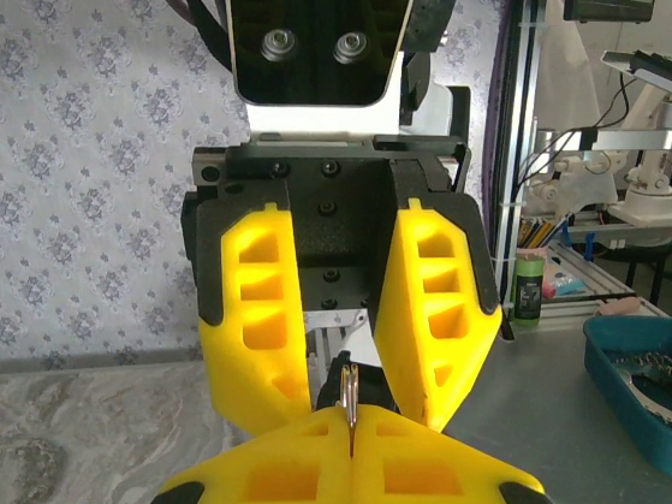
Answer this for the image: pixel (368, 177) closer to the camera than pixel (320, 29)? Answer in JSON.

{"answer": false}

What is the distance between the camera and pixel (257, 265) (inches)? Answer in JSON.

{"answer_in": 4.9}

What's the spatial distance between pixel (666, 63) and pixel (635, 209) (inches)? Answer in JSON.

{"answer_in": 29.3}

How far away does pixel (376, 303) sit from the point where this was shot (inches)? Answer in JSON.

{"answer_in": 6.5}

Looking at this photo, what's the depth of pixel (616, 457) (inches)? Answer in JSON.

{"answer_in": 19.7}

